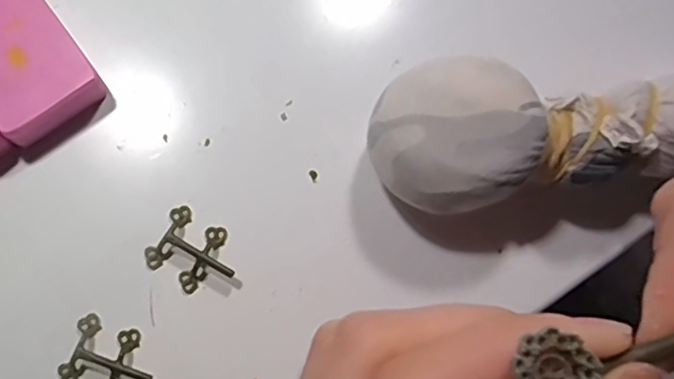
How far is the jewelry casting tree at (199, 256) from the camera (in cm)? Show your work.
Endpoints: (165, 232), (233, 277)
True size: about 3.2 cm
Apparent size = sqrt((233 - 165)^2 + (277 - 232)^2) = 82 px
Focal length: about 590 px
Depth = focal length * true size / apparent size = 590 * 3.2 / 82 = 23.0 cm
